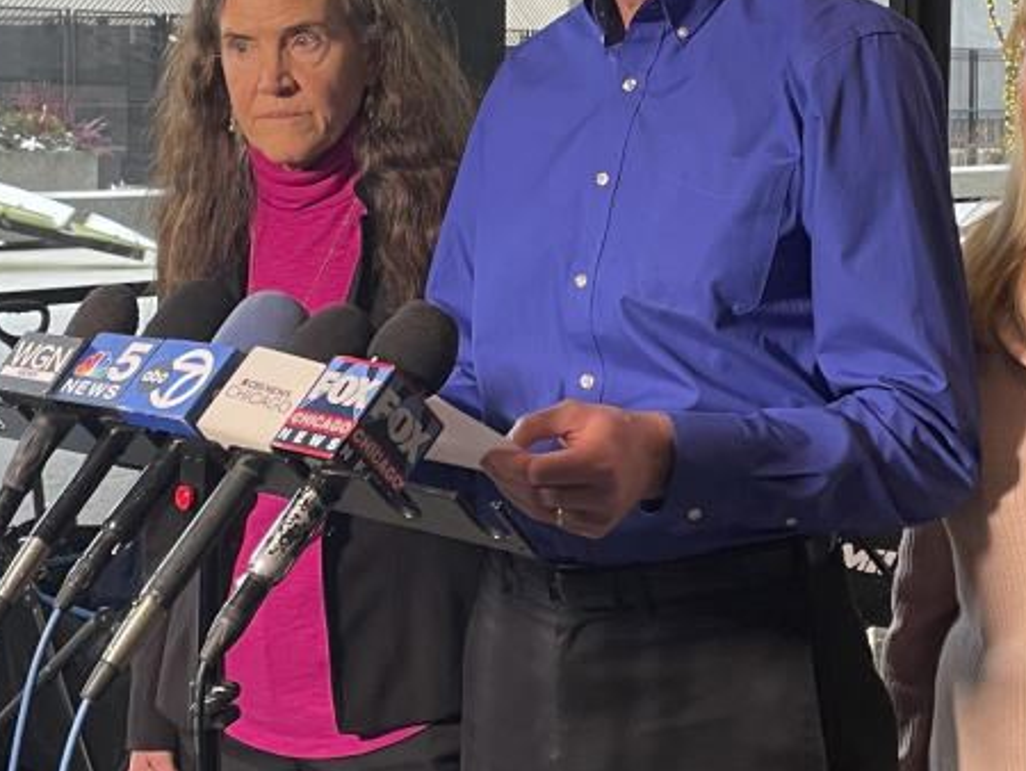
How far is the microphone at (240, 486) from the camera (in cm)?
116.6
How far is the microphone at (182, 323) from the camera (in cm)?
124.3
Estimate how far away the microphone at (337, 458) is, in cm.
114.0
